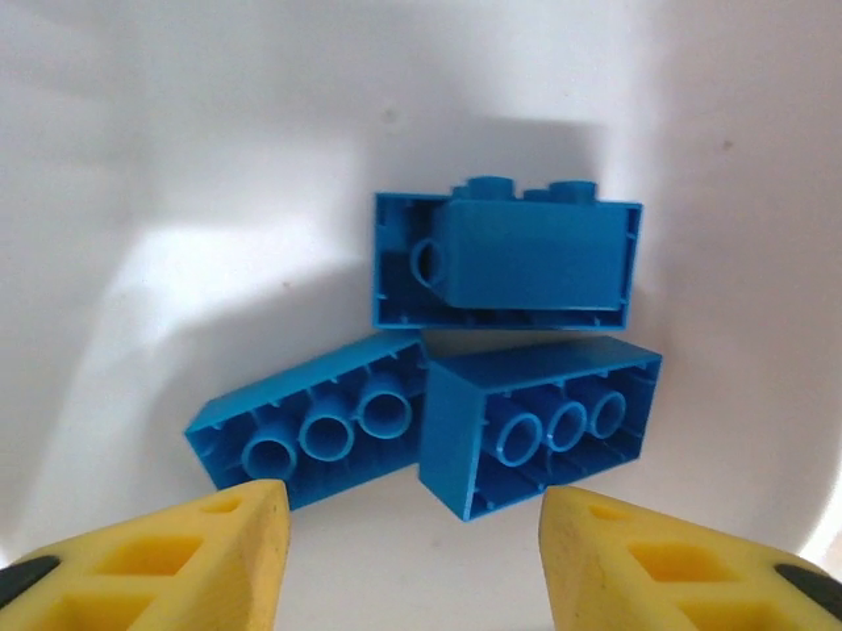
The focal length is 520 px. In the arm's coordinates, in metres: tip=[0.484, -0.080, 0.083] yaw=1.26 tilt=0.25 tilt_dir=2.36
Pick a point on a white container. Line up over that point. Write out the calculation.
White container: pixel (198, 154)
Spot straight below the gripper: (399, 427)
Offset right in the image ≈ -0.050 m
Offset up in the image ≈ 0.066 m
Image right, in the arm's axes = (cos(yaw), sin(yaw)) = (cos(1.26), sin(1.26)) = (0.306, 0.952)
Image up, in the arm's axes = (-sin(yaw), cos(yaw)) = (-0.952, 0.306)
Move = offset right × image right + offset up × image up = -0.050 × (0.306, 0.952) + 0.066 × (-0.952, 0.306) = (-0.078, -0.027) m
Goal = tip + move = (0.484, -0.080) + (-0.078, -0.027) = (0.406, -0.107) m
Length of the move = √((-0.078)² + (-0.027)²) = 0.083 m
Lined up already (within 0.02 m)? 0.083 ≥ 0.02, so no
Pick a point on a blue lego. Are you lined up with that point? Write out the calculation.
Blue lego: pixel (528, 420)
Spot straight below the gripper: (399, 427)
Offset right in the image ≈ 0.027 m
Offset up in the image ≈ 0.008 m
Image right, in the arm's axes = (cos(yaw), sin(yaw)) = (cos(1.26), sin(1.26)) = (0.306, 0.952)
Image up, in the arm's axes = (-sin(yaw), cos(yaw)) = (-0.952, 0.306)
Move = offset right × image right + offset up × image up = 0.027 × (0.306, 0.952) + 0.008 × (-0.952, 0.306) = (0.001, 0.028) m
Goal = tip + move = (0.484, -0.080) + (0.001, 0.028) = (0.485, -0.052) m
Length of the move = √(0.001² + 0.028²) = 0.028 m
Lined up (within 0.02 m)? 0.028 ≥ 0.02, so no
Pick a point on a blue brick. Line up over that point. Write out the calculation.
Blue brick: pixel (478, 257)
Spot straight below the gripper: (399, 427)
Offset right in the image ≈ 0.012 m
Offset up in the image ≈ 0.046 m
Image right, in the arm's axes = (cos(yaw), sin(yaw)) = (cos(1.26), sin(1.26)) = (0.306, 0.952)
Image up, in the arm's axes = (-sin(yaw), cos(yaw)) = (-0.952, 0.306)
Move = offset right × image right + offset up × image up = 0.012 × (0.306, 0.952) + 0.046 × (-0.952, 0.306) = (-0.040, 0.026) m
Goal = tip + move = (0.484, -0.080) + (-0.040, 0.026) = (0.444, -0.054) m
Length of the move = √((-0.040)² + 0.026²) = 0.048 m
Lined up already (within 0.02 m)? 0.048 ≥ 0.02, so no
